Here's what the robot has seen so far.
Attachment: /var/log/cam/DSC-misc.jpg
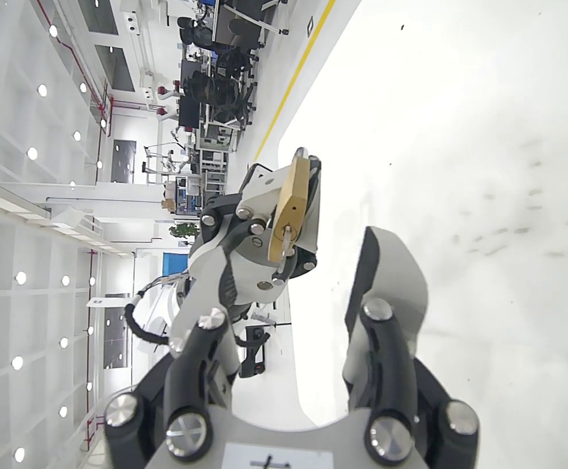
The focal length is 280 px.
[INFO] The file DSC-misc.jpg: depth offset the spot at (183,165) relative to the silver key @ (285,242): 5.3 m
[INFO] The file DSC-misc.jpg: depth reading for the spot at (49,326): 4.1 m
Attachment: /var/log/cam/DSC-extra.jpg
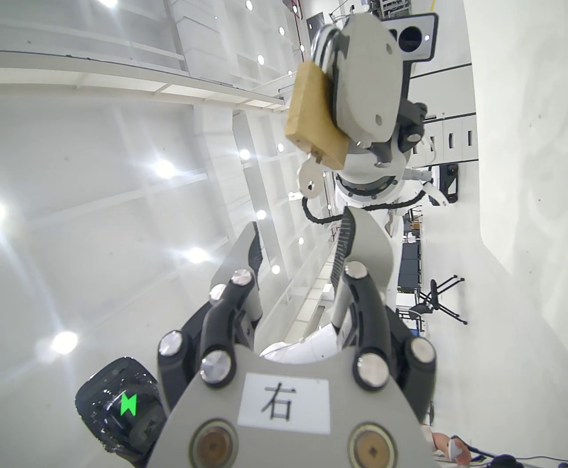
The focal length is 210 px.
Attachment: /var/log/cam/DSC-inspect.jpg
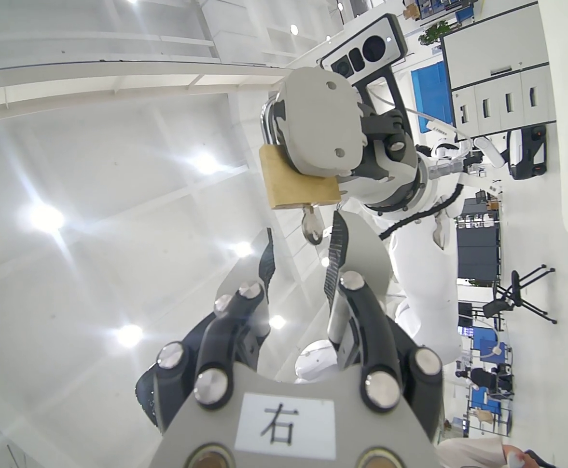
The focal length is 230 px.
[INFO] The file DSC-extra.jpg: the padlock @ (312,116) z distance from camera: 0.1 m
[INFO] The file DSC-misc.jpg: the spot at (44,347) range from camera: 3.9 m
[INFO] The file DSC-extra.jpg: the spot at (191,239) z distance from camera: 3.2 m
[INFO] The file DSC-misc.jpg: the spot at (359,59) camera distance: 0.3 m
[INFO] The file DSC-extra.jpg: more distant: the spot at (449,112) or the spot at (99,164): The spot at (99,164)
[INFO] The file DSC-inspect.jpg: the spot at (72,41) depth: 2.1 m
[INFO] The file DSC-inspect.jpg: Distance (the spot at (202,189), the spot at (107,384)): 2.4 m
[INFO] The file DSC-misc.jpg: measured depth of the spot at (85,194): 4.2 m
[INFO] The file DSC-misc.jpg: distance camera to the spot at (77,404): 4.5 m
